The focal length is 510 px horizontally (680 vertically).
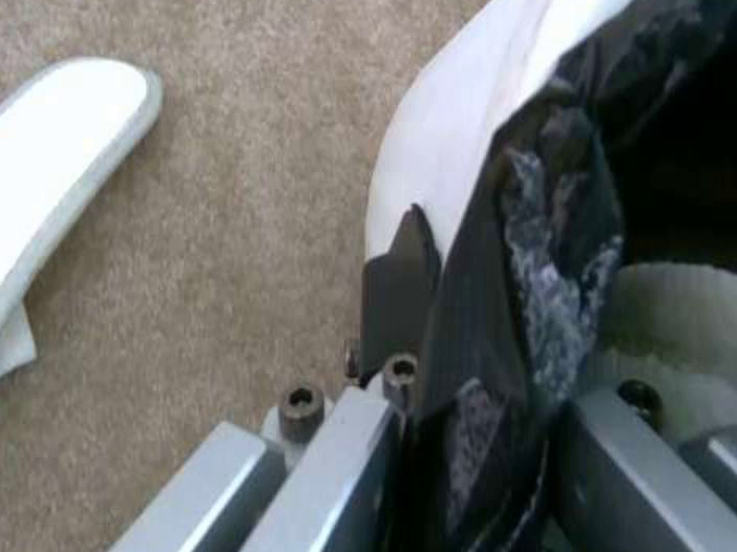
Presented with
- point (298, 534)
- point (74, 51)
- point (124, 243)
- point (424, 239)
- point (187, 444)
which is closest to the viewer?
point (298, 534)

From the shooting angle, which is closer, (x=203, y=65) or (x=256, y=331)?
(x=256, y=331)

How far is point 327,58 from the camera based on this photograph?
0.42 meters

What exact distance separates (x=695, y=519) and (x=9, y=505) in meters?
0.29

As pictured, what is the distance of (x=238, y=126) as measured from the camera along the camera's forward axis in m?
0.37

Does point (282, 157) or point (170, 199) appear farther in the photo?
point (282, 157)

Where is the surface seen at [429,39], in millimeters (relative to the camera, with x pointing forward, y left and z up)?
(462, -56, 163)

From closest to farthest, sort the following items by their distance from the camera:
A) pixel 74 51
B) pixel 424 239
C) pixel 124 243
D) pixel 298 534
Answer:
pixel 298 534 < pixel 424 239 < pixel 124 243 < pixel 74 51

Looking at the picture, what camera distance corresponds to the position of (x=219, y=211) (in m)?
0.34

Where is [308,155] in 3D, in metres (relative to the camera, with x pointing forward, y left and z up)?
(0.378, 0.044, 0.067)

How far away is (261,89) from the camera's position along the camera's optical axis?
15.33 inches

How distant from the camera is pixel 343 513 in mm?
100

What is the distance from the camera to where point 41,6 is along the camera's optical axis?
364 mm

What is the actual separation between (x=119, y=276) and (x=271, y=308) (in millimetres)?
90

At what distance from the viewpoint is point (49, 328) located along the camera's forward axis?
0.946ft

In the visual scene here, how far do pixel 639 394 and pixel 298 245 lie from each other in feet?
0.81

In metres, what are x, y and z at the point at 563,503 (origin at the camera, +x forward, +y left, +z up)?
(0.123, -0.047, -0.041)

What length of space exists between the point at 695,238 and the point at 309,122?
0.30m

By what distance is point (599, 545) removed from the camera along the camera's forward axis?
4.42 inches

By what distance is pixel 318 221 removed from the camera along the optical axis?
0.36 metres

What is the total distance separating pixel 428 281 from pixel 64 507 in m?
0.21

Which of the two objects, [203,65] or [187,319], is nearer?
[187,319]

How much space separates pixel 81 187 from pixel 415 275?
21.9 cm
